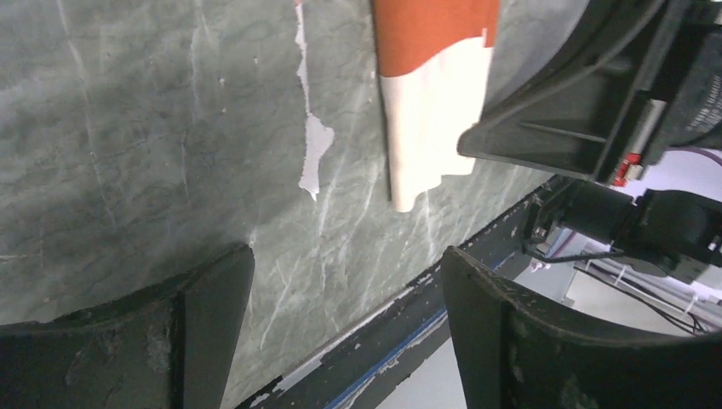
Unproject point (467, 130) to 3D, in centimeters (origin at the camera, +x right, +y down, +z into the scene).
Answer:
(6.2, -4.4, 21.4)

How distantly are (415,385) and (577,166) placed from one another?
253 millimetres

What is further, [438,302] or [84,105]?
[438,302]

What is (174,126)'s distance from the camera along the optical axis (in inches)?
4.46

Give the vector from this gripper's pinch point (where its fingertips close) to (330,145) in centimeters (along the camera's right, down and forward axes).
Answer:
(-0.7, -4.4, 1.1)

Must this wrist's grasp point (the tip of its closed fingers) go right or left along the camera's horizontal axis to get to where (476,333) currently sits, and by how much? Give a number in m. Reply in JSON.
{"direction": "right", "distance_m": 0.039}

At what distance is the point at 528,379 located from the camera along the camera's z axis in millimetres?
71

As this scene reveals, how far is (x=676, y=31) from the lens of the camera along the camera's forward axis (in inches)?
7.04

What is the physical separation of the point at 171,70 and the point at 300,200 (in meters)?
0.07

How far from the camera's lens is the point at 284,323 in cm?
19.0

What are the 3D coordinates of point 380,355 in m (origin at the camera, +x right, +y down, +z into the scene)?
(0.015, 0.114, 0.280)

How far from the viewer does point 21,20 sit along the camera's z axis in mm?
82

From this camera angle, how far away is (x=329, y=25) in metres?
0.14

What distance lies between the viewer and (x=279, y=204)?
15.5 cm

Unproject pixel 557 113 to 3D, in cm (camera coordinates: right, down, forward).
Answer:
(11.2, -5.3, 20.7)

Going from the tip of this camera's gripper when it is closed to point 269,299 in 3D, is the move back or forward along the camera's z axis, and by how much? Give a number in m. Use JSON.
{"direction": "forward", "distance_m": 0.025}

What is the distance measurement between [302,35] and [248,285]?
95 mm

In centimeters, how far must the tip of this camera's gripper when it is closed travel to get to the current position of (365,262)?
7.1

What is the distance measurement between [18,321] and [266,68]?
0.350 ft

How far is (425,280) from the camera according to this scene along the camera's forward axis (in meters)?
0.28

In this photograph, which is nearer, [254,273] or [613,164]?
[254,273]

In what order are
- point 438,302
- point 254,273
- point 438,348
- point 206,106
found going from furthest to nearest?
point 438,348 > point 438,302 > point 254,273 > point 206,106

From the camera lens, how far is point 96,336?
0.200ft

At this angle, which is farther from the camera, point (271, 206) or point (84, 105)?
point (271, 206)

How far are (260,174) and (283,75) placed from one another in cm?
3.8

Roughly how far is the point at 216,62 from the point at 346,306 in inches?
6.19

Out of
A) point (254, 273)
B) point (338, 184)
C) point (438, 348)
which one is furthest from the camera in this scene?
point (438, 348)
